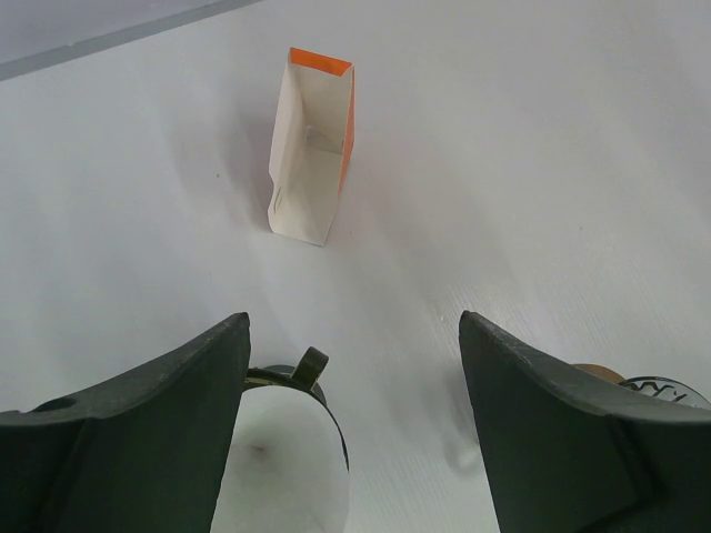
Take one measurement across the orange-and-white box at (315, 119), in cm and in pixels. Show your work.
Actual span ≈ 18.0 cm
Opposite edges: (295, 239), (327, 55)
Span in pixels = √((327 - 295)² + (239 - 55)²) = 187 px
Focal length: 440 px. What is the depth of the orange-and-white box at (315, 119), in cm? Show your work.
Distance from the camera = focal length × actual span / span in pixels = 440 × 18.0 / 187 = 42.4 cm
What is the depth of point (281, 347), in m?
0.431
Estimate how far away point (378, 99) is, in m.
0.486
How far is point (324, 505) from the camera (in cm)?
20.8
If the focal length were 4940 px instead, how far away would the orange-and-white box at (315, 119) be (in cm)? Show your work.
Distance from the camera = focal length × actual span / span in pixels = 4940 × 18.0 / 187 = 475.5 cm
